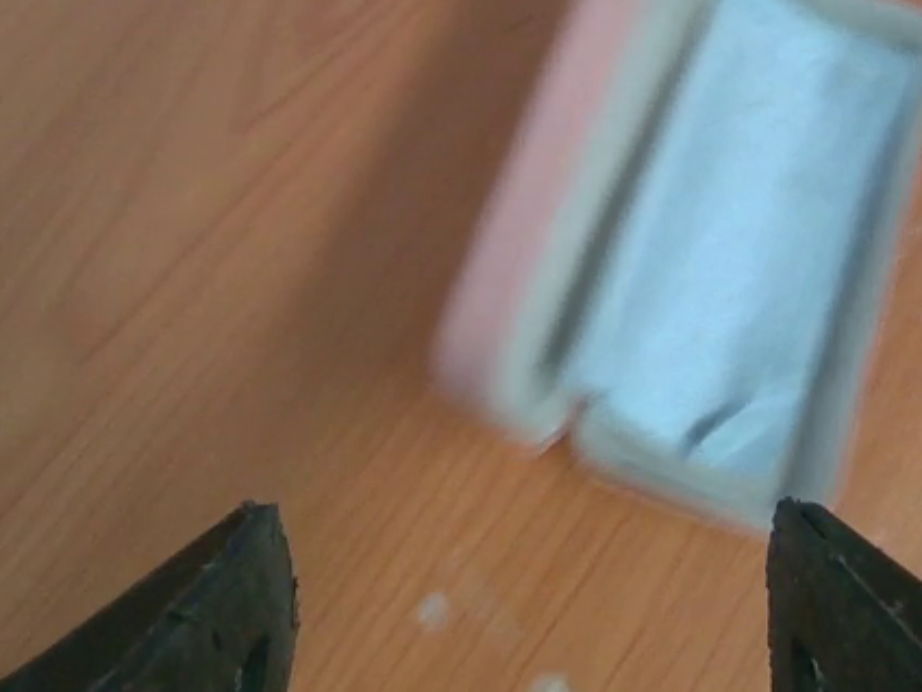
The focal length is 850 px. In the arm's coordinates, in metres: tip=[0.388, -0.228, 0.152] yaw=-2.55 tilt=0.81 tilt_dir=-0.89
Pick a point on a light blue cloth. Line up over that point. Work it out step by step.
Light blue cloth: pixel (699, 351)
Spot straight below the gripper: (580, 573)
Gap right in the picture: about 0.035 m
Gap up in the picture: about 0.057 m
Picture right, in the arm's axes = (cos(yaw), sin(yaw)) = (cos(-2.55), sin(-2.55)) = (-0.830, -0.558)
Picture up, in the arm's axes = (-sin(yaw), cos(yaw)) = (0.558, -0.830)
Move = gap right * picture right + gap up * picture up = 0.035 * (-0.830, -0.558) + 0.057 * (0.558, -0.830) = (0.003, -0.067) m
Target = tip + move = (0.388, -0.228) + (0.003, -0.067) = (0.391, -0.295) m
Length of the move = sqrt(0.003^2 + (-0.067)^2) = 0.067 m
Lined up before the move (within 0.02 m)? 0.067 >= 0.02, so no
